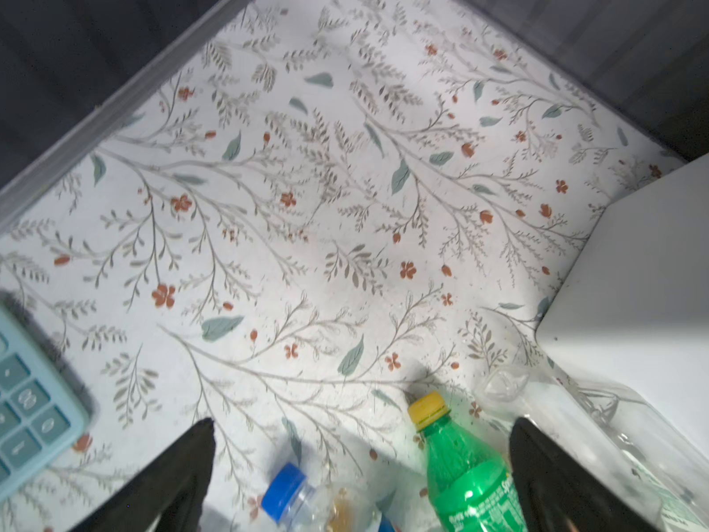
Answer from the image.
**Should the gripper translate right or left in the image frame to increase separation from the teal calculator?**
right

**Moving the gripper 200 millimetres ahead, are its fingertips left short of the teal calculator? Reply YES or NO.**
NO

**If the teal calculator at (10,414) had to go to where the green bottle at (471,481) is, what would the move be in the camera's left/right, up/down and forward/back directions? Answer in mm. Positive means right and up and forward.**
[296, -44, 7]

